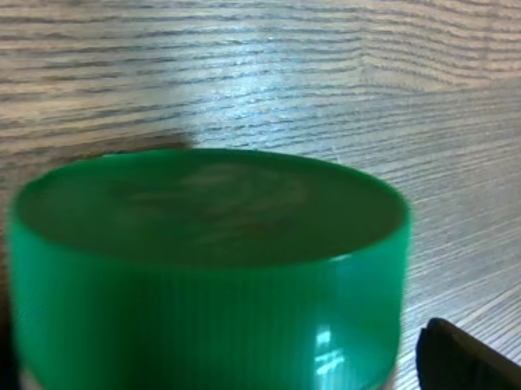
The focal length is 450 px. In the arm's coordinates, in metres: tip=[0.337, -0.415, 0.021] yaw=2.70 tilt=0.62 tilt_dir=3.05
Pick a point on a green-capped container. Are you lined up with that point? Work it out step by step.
Green-capped container: pixel (149, 357)
Going straight down, the gripper lands at: (157, 287)
Error right in the image ~ -0.026 m
Error up in the image ~ 0.020 m (as if seen from straight overhead; perspective puts the point's pixel below the landing spot)
Image right, in the arm's axes = (cos(yaw), sin(yaw)) = (cos(2.70), sin(2.70)) = (-0.904, 0.427)
Image up, in the arm's axes = (-sin(yaw), cos(yaw)) = (-0.427, -0.904)
Move = error right * image right + error up * image up = -0.026 * (-0.904, 0.427) + 0.020 * (-0.427, -0.904) = (0.015, -0.029) m
New position = tip + move = (0.337, -0.415) + (0.015, -0.029) = (0.352, -0.444) m
Distance to move = sqrt(0.015**2 + (-0.029)**2) = 0.033 m
Lined up (within 0.02 m)? 0.033 >= 0.02, so no
